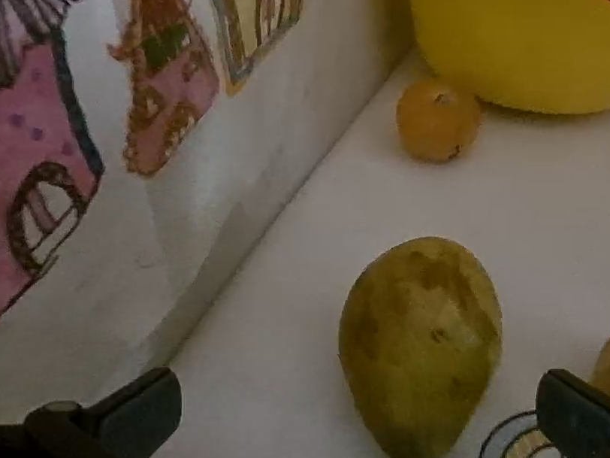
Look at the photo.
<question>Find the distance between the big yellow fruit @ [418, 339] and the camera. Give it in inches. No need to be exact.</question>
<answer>6 inches</answer>
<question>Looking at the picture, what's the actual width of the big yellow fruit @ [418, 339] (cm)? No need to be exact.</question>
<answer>5 centimetres</answer>
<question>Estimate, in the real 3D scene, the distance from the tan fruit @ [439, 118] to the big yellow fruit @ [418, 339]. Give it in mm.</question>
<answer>163 millimetres</answer>
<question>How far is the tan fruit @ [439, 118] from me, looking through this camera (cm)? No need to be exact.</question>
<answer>29 centimetres</answer>
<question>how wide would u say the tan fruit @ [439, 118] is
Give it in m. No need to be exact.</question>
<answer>0.05 metres</answer>
